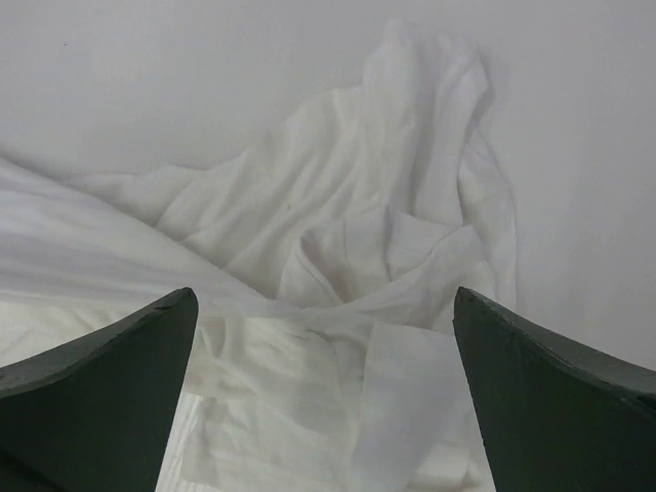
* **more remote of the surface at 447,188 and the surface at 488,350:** The surface at 447,188.
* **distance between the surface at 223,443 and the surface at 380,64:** 251 mm.
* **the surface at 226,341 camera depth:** 258 mm.
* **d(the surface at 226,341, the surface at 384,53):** 209 mm.
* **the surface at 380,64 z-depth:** 289 mm.
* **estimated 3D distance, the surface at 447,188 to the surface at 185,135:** 172 mm.
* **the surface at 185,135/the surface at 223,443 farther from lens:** The surface at 185,135.
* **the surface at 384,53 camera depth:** 290 mm.
